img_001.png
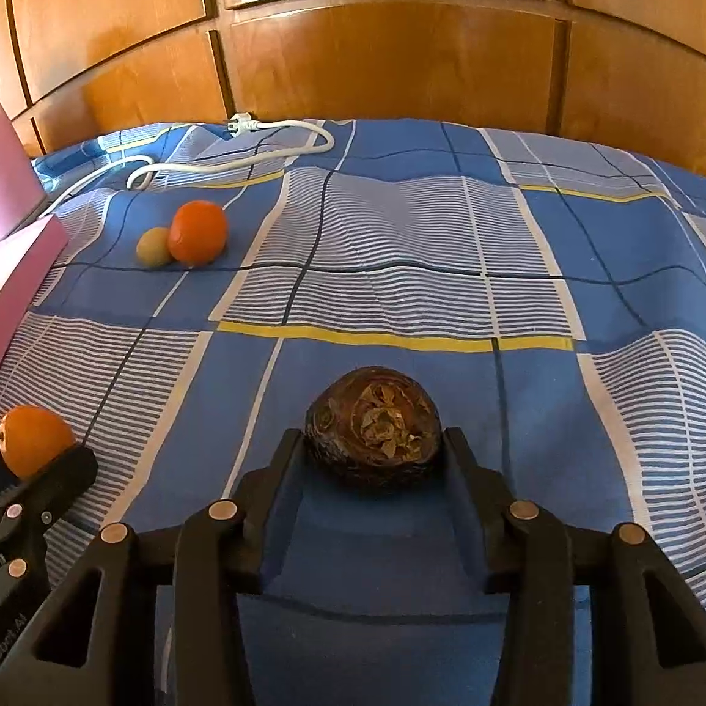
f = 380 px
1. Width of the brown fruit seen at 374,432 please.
My estimate is 4 cm.
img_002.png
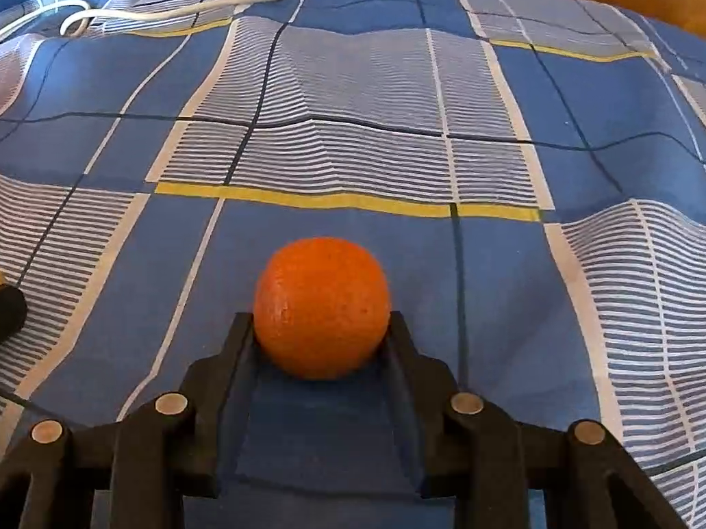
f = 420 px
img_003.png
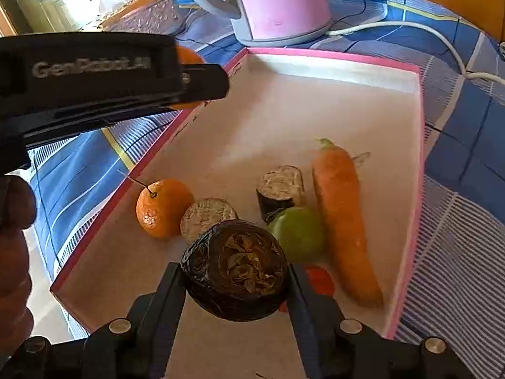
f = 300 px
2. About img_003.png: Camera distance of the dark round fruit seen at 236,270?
I'd say 10 cm.
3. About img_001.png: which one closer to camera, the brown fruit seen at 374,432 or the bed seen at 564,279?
The brown fruit.
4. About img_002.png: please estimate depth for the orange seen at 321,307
Its depth is about 10 cm.
